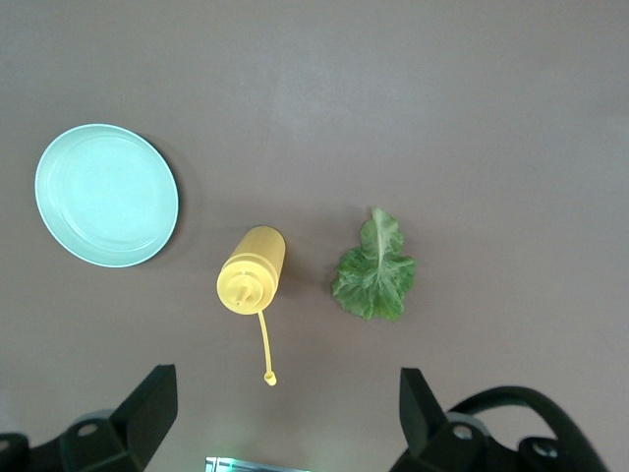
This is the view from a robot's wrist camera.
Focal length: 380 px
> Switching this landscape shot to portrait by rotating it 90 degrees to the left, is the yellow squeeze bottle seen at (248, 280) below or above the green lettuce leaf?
Below
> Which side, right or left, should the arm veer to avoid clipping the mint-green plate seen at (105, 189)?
Right
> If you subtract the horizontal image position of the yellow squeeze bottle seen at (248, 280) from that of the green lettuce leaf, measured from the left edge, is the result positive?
Yes
